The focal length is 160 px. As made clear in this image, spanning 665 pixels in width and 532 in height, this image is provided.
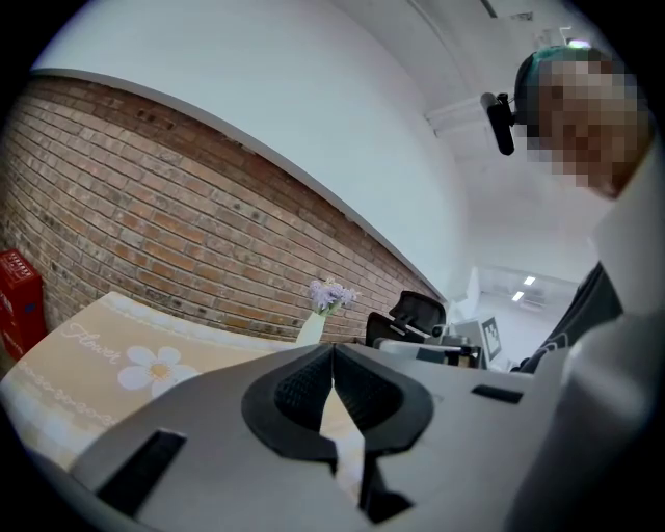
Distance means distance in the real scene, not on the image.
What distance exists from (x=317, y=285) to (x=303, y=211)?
40.4 cm

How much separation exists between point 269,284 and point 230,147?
2.082 feet

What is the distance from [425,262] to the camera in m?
1.286

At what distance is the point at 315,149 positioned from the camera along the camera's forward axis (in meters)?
0.567

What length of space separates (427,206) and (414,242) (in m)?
0.381

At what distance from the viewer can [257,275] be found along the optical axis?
2.183 ft

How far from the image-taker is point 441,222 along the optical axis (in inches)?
54.23

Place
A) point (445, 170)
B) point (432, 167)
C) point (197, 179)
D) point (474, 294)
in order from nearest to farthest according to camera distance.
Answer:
point (197, 179) < point (432, 167) < point (445, 170) < point (474, 294)

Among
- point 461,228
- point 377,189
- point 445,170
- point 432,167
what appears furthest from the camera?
point 461,228

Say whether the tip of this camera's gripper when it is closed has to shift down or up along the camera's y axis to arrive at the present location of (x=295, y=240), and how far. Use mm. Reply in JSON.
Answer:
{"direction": "up", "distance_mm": 177}

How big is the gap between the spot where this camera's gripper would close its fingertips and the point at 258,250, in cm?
64.8

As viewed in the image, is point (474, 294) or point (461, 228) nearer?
point (461, 228)

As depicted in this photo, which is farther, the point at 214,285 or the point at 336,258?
the point at 336,258

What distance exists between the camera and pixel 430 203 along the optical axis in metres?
1.195

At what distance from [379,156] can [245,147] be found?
699mm

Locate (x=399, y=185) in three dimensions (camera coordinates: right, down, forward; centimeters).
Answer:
(43.3, -52.6, 91.2)

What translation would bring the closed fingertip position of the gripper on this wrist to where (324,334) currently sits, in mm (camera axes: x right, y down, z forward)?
(-59, 379, 839)

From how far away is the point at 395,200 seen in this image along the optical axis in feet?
2.977

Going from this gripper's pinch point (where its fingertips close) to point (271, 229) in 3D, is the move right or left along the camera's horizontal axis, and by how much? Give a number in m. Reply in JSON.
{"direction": "left", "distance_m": 0.282}

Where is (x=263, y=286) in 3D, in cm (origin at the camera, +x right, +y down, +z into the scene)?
(-32.1, 9.4, 69.0)

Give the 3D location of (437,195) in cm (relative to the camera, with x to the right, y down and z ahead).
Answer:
(100.9, -67.6, 127.1)

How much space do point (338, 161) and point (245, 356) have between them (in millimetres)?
854

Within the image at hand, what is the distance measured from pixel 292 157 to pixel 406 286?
1.385 metres

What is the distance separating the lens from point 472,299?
7.735ft

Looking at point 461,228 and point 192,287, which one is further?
point 461,228

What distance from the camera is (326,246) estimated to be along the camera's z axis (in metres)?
0.845

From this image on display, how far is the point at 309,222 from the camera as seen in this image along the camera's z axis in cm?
76.3
